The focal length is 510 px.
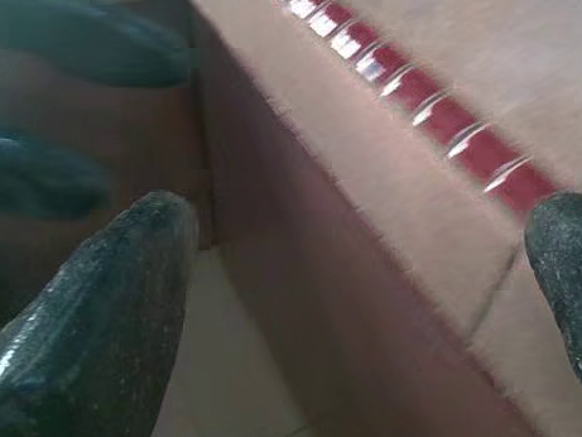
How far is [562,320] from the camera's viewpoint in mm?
86

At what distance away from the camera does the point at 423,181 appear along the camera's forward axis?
0.175m

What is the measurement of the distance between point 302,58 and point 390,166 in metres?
0.080

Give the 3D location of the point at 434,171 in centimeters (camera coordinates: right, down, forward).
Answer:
(4.8, -1.6, 16.7)

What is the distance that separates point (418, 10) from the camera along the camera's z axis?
21.0 centimetres

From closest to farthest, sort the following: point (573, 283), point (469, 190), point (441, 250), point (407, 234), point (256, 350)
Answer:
point (573, 283)
point (469, 190)
point (441, 250)
point (407, 234)
point (256, 350)

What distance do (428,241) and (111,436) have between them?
5.48 inches

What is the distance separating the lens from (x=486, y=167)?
0.153 meters

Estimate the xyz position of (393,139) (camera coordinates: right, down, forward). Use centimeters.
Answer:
(3.8, -3.0, 18.6)

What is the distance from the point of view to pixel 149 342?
0.253 feet

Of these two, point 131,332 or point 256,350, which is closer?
point 131,332

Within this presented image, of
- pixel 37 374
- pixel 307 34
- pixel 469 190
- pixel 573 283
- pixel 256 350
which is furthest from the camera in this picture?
pixel 256 350

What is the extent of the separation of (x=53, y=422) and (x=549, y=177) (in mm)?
138

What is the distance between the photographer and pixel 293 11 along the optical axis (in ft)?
0.764

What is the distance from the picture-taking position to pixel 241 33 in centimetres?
31.3

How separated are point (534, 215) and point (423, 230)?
0.300 ft

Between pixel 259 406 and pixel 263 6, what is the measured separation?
0.764m

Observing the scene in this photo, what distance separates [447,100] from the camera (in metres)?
0.171

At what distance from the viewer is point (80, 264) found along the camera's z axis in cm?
7.1

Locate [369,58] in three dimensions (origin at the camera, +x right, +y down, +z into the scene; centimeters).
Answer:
(3.1, -6.3, 19.4)

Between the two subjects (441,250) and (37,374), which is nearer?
(37,374)

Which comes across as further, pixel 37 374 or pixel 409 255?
pixel 409 255
